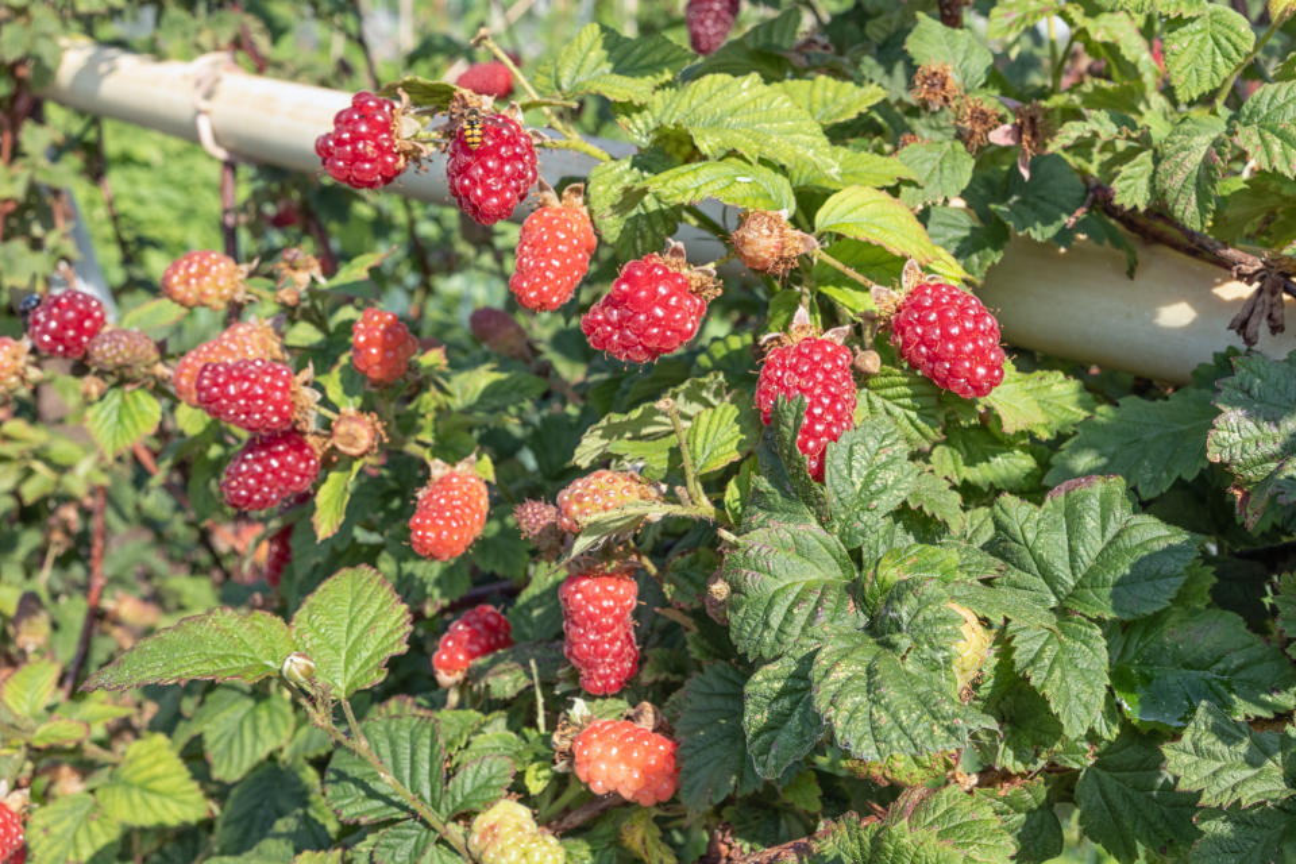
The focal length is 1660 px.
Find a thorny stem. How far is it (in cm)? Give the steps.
Position in the image: (685, 455)
Edges: (667, 398), (701, 505)
Size in pixels = √((701 − 667)² + (505 − 398)²) = 112 px
Real size ≈ 2.6 cm
Depth = focal length × real size / size in pixels = 1660 × 2.6 / 112 = 38.5 cm
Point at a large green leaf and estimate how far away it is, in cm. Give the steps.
Position in the image: (201, 652)
Edges: (83, 685), (290, 633)
Size in pixels = √((290 − 83)² + (685 − 633)²) = 213 px
Real size ≈ 5.3 cm
Depth = focal length × real size / size in pixels = 1660 × 5.3 / 213 = 41.3 cm
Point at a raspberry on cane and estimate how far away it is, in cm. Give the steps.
Position in the image: (818, 390)
Edges: (798, 342), (822, 478)
Size in pixels = √((822 − 798)² + (478 − 342)²) = 138 px
Real size ≈ 3.2 cm
Depth = focal length × real size / size in pixels = 1660 × 3.2 / 138 = 38.5 cm
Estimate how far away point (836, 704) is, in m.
0.33
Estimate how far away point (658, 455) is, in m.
0.41
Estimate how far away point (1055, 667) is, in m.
0.36
